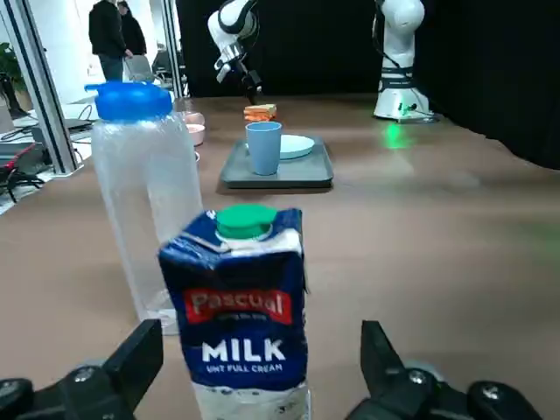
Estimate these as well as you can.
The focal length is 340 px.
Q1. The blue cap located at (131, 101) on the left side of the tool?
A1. Yes

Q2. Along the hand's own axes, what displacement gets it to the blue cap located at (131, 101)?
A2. Left: 11.4 centimeters, up: 12.6 centimeters and forward: 12.8 centimeters

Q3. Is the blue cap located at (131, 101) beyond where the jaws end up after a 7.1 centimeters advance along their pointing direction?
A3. Yes

